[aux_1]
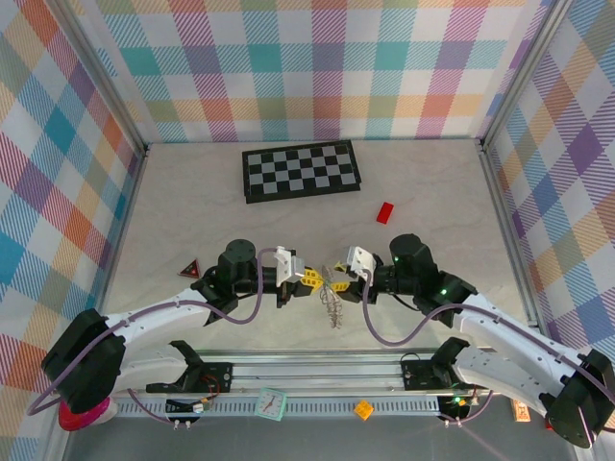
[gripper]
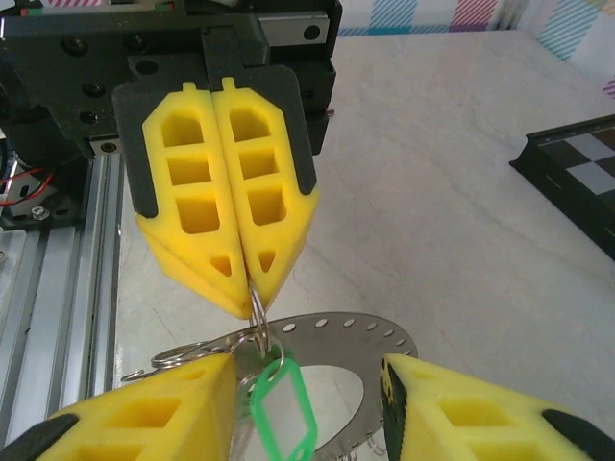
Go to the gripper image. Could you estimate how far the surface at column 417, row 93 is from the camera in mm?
542 millimetres
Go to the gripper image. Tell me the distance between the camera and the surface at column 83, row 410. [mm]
66 millimetres
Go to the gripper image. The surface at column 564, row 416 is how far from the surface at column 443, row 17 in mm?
838 millimetres
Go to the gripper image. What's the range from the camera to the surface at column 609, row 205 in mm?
359 millimetres
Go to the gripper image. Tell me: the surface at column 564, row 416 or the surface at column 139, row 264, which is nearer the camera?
the surface at column 564, row 416
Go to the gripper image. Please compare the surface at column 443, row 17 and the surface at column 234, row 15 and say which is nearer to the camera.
the surface at column 234, row 15
